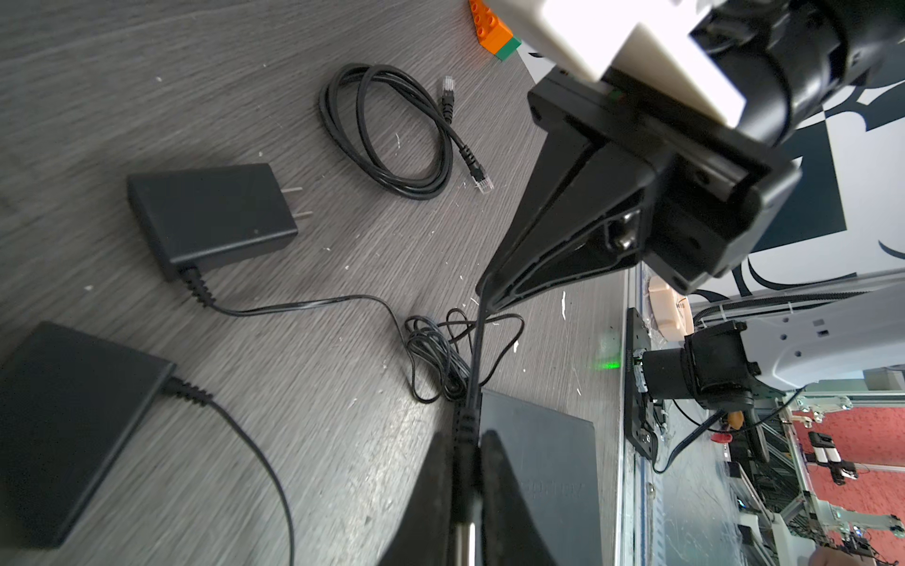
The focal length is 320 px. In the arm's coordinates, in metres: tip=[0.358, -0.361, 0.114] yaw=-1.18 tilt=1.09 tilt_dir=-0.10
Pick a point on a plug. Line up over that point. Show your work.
Plug: pixel (462, 489)
Going straight down, the gripper lands at: (328, 444)
Gap right in the picture ≈ -0.013 m (measured in the arm's xy plane; from this camera angle, the point appears right of the landing spot)
Gap up in the picture ≈ -0.005 m
Picture right, in the arm's axes = (cos(yaw), sin(yaw)) = (cos(-1.18), sin(-1.18)) = (0.381, -0.925)
Picture up, in the arm's axes = (-sin(yaw), cos(yaw)) = (0.925, 0.381)
Move = gap right · picture right + gap up · picture up = -0.013 · (0.381, -0.925) + (-0.005) · (0.925, 0.381) = (-0.010, 0.010) m
Goal = tip + move = (0.358, -0.361) + (-0.010, 0.010) = (0.348, -0.351) m
Distance to move = √((-0.010)² + 0.010²) = 0.014 m
Lined up before moving (within 0.02 m)? 0.014 < 0.02, so yes
